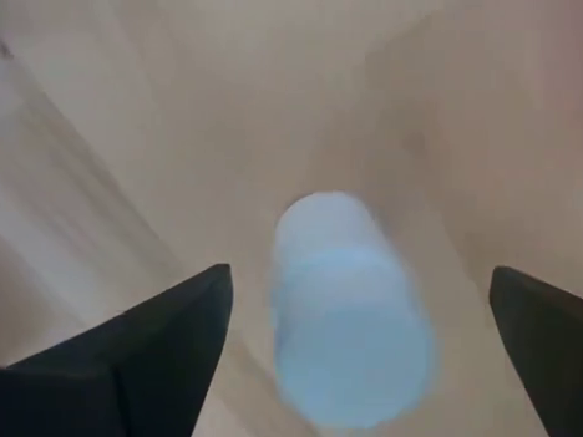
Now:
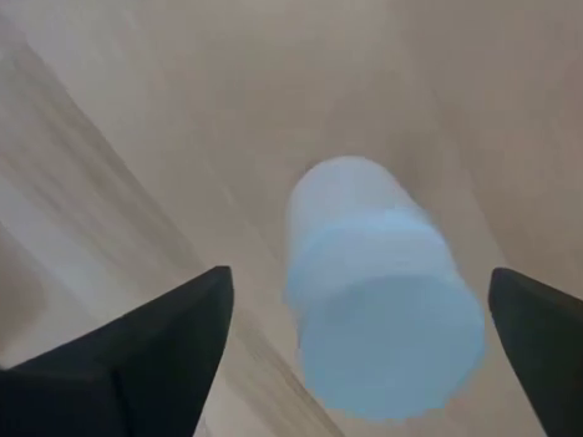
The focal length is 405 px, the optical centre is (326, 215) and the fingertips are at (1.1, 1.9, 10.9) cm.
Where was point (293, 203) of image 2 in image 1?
[278, 230]
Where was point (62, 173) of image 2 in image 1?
[67, 201]
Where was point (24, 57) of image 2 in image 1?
[40, 104]
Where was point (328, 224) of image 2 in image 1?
[310, 256]
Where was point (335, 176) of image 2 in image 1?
[319, 212]
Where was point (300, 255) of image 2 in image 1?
[284, 279]
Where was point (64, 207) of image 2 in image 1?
[66, 229]
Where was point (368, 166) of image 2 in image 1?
[348, 204]
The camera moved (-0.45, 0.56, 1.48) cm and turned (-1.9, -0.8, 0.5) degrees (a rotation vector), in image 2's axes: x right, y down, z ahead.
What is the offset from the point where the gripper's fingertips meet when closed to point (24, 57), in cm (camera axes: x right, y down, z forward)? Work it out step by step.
Same point in image 1: (40, 104)
Lens distortion: small
Corrected for the turn = (40, 104) rotated by (1.9, 0.8, -0.5) degrees = (45, 93)
Disparity in y = 93 - 57 = 36 px
Pixels from centre = 93 - 215 = -122 px
Depth = (focal length · move down - pixels from centre · move ahead) / disparity = (405 · 0.56 - (-122) · 1.48) / 36 = (226.8 - (-180.56)) / 36 = 407.36 / 36 = 11.3 cm
Right of the camera = (x - centre x) · depth / focal length = (24 - 326) · 11.3 / 405 = -8.4 cm
Down from the camera = (y - centre y) · depth / focal length = (57 - 215) · 11.3 / 405 = -4.4 cm
From the fingertips = (right, down, depth) - fingertips = (-8.4, -4.4, 11.3) - (1.1, 1.9, 10.9) = (-9.5, -6.3, 0.4) cm
Between the fingers? no
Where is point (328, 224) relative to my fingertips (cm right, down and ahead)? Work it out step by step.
Same point in image 1: (310, 256)
Lens distortion: small
Corrected for the turn = (310, 256) rotated by (1.9, 0.8, -0.5) degrees = (316, 243)
Disparity in y = 243 - 224 = 19 px
Pixels from centre = 243 - 215 = 28 px
Depth = (focal length · move down - pixels from centre · move ahead) / disparity = (405 · 0.56 - 28 · 1.48) / 19 = (226.8 - 41.44) / 19 = 185.36 / 19 = 9.8 cm
Right of the camera = (x - centre x) · depth / focal length = (328 - 326) · 9.8 / 405 = 0.0 cm
Down from the camera = (y - centre y) · depth / focal length = (224 - 215) · 9.8 / 405 = 0.2 cm
From the fingertips = (right, down, depth) - fingertips = (0.0, 0.2, 9.8) - (1.1, 1.9, 10.9) = (-1.1, -1.7, -1.1) cm
Between the fingers? no
